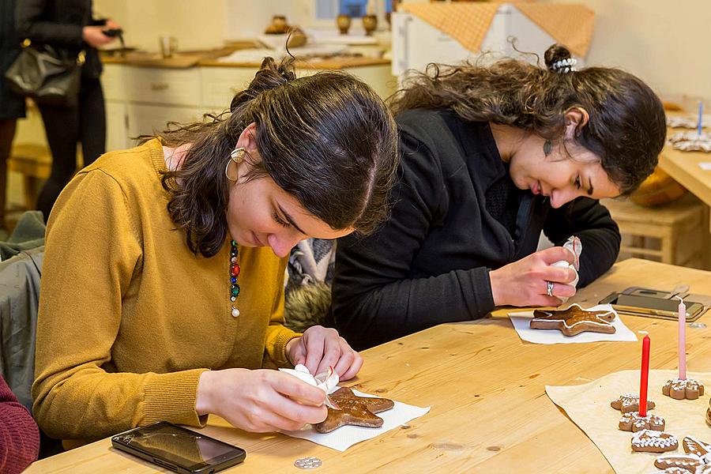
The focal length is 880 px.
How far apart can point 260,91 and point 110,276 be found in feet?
1.17

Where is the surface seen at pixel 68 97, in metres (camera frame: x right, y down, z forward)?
(-1.17, -0.57, 3.59)

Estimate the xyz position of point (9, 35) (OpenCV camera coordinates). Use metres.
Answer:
(-1.48, -0.86, 3.75)

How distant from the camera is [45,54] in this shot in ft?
11.9

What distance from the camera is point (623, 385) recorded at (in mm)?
1292

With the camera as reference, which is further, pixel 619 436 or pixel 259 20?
pixel 259 20

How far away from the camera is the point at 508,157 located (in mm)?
1857

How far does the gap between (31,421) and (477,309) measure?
2.67ft

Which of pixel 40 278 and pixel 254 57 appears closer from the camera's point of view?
pixel 40 278

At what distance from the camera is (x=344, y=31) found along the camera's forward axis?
532 cm

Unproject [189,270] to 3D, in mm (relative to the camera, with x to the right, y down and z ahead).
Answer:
(-257, 52, 1362)

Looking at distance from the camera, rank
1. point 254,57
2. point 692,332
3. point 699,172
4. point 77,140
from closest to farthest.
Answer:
1. point 692,332
2. point 699,172
3. point 77,140
4. point 254,57

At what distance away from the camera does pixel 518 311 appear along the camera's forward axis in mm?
1695

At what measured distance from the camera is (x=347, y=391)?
1247mm

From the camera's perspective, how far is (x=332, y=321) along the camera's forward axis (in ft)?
6.36

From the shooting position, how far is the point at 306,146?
1.18 metres

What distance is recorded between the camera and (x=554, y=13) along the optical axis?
427 centimetres

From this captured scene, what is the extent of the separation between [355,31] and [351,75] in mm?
4254

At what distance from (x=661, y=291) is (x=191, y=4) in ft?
14.9

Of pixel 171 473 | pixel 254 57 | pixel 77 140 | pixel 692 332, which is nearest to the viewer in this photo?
pixel 171 473

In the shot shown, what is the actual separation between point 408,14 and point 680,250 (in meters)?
1.76

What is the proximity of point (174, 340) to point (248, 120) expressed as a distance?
1.21 ft

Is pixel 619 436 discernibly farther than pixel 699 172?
No
